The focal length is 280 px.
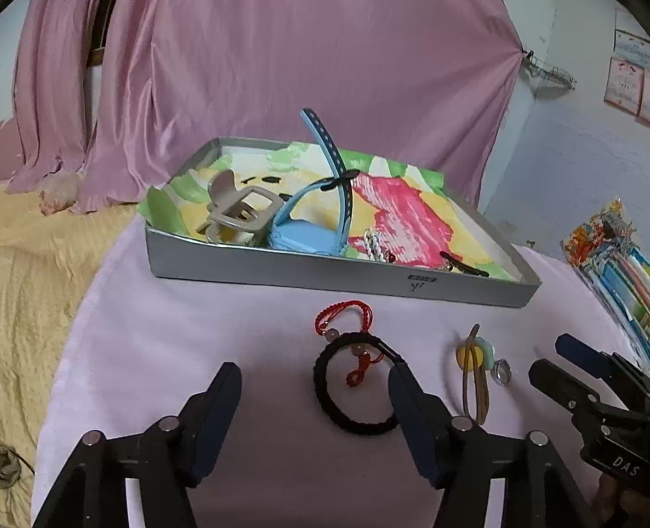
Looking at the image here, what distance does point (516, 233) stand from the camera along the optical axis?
3.785ft

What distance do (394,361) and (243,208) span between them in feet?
0.463

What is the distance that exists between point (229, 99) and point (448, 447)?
965 millimetres

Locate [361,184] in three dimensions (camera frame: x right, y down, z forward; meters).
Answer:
(0.048, -0.104, 0.360)

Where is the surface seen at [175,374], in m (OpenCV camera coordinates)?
(-0.072, 0.052, 0.115)

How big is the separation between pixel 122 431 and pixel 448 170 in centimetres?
125.6

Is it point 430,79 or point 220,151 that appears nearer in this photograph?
point 220,151

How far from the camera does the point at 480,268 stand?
27.8 centimetres

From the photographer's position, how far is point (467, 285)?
20.1 centimetres

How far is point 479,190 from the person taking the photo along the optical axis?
3.776ft

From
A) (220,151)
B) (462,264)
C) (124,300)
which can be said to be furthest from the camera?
(220,151)

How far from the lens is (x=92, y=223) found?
563 mm

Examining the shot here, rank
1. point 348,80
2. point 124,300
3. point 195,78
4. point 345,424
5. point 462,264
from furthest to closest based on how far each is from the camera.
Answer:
point 348,80
point 195,78
point 462,264
point 124,300
point 345,424

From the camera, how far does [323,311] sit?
16.9cm

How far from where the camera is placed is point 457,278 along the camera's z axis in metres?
0.191

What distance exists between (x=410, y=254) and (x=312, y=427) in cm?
18.3

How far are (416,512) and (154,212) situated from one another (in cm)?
21.9

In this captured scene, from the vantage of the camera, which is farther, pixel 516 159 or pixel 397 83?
pixel 516 159

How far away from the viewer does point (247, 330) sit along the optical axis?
14.9 centimetres

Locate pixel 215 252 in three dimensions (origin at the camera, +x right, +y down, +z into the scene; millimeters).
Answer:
(-63, -8, 154)

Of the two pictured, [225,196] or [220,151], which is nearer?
[225,196]

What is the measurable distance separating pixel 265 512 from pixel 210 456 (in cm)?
4.4

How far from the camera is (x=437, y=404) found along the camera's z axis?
0.261ft
